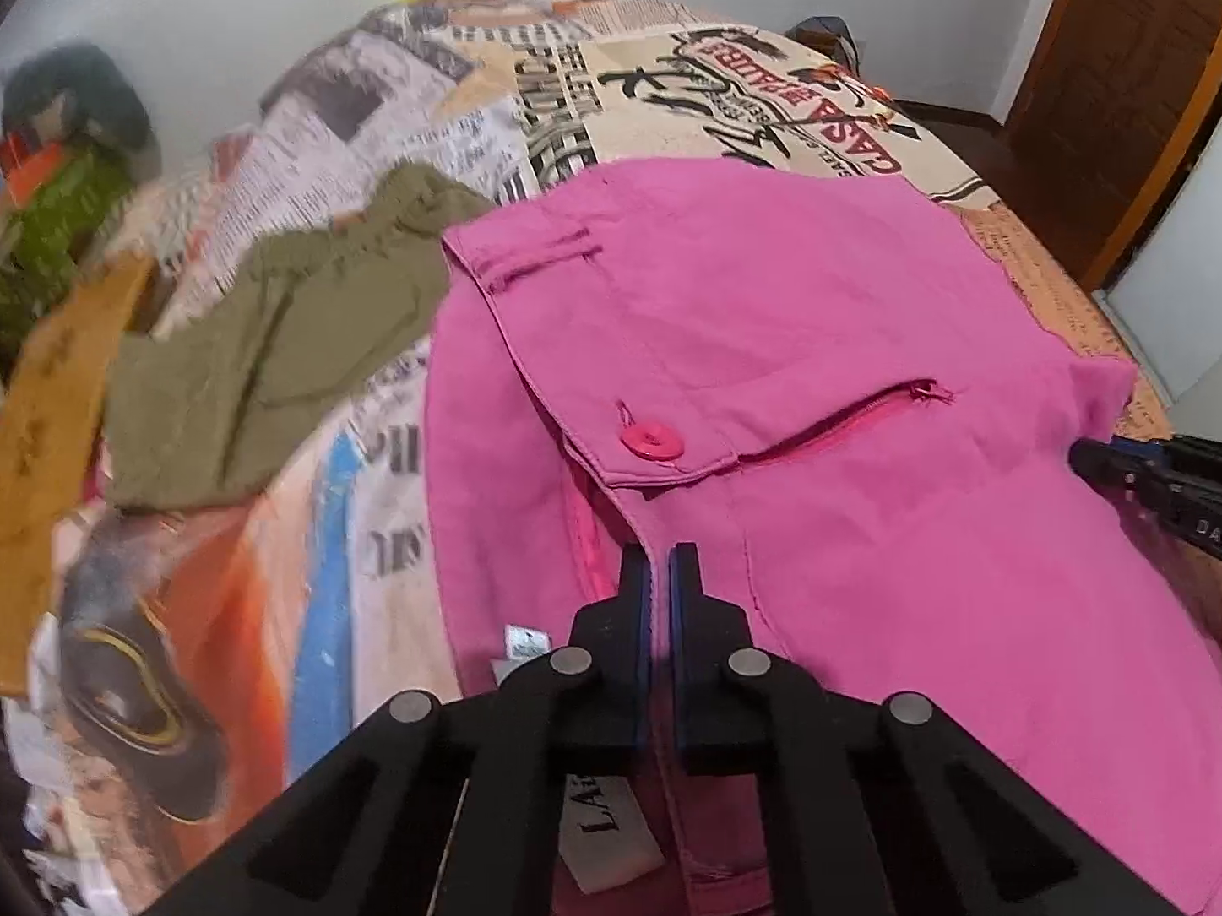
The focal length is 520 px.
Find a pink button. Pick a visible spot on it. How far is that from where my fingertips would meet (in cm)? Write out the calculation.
Where the fingertips would meet: pixel (660, 565), depth ≈ 13.1 cm
Pink button: pixel (647, 439), depth ≈ 14.4 cm
Forward = object depth - fingertip depth = 14.4 - 13.1 = 1.3 cm
Right of the fingertips ≈ -0.4 cm
Down from the fingertips ≈ -3.2 cm
Total distance = sqrt(forward^2 + right^2 + down^2) = sqrt(1.3^2 + (-0.4)^2 + (-3.2)^2) = 3.5 cm
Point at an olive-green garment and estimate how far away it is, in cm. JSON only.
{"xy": [252, 401], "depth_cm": 24.0}
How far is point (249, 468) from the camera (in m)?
0.221
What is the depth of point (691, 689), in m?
0.075
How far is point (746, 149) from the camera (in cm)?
31.4
